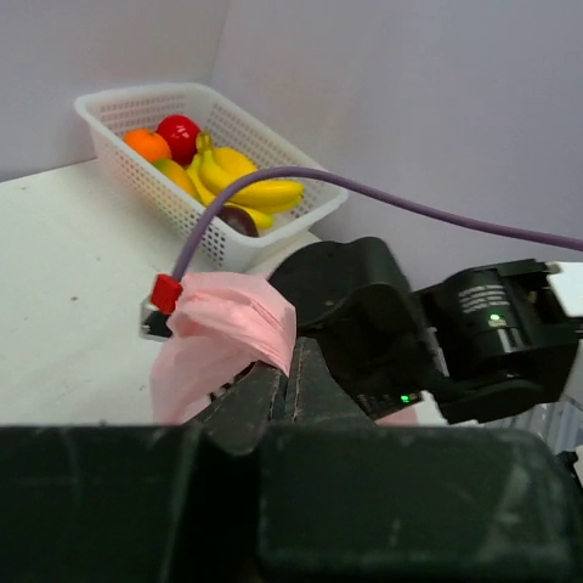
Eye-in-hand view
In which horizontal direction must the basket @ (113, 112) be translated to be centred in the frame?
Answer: right
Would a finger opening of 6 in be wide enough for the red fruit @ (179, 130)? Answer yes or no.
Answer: yes
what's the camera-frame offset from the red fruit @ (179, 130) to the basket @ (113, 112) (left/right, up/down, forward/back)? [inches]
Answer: left: 3.3 in / up: 0.5 in / back: 1.7 in
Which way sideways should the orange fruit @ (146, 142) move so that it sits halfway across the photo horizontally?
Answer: right
